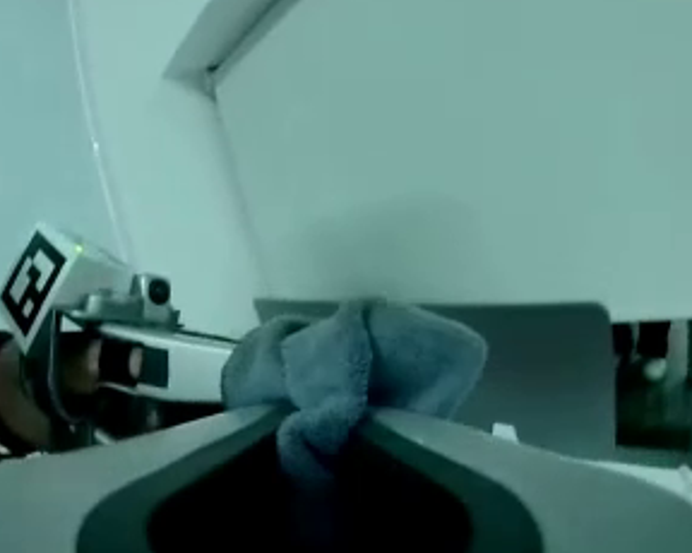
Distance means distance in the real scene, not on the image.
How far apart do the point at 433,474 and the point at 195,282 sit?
1.092 metres

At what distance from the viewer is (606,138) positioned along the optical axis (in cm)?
43.5

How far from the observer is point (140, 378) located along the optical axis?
6.31 inches

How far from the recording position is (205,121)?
3.442 feet

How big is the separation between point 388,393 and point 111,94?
1.208 m

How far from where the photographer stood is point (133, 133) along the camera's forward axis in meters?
0.939

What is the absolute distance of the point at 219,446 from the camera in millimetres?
81

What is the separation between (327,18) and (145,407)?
81.8 cm

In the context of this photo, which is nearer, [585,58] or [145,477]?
[145,477]

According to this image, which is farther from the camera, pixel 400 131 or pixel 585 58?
pixel 400 131

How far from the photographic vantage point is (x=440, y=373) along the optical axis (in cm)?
11.7

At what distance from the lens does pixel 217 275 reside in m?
1.090

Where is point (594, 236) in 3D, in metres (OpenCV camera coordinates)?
(0.378, -0.051, 0.494)

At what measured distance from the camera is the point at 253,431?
0.093 metres

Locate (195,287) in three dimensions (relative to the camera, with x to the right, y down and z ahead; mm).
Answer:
(-454, 39, 1056)

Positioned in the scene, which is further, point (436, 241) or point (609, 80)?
point (436, 241)

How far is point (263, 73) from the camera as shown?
2.902 feet

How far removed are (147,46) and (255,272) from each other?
0.825 m

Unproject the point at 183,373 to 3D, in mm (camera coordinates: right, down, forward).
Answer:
(-76, 47, 162)

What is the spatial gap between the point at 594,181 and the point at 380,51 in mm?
455

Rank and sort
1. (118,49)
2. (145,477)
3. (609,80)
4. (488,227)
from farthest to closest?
(118,49) > (488,227) > (609,80) > (145,477)

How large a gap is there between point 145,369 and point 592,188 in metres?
0.583

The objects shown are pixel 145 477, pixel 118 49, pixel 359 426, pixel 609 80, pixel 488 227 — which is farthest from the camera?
pixel 118 49
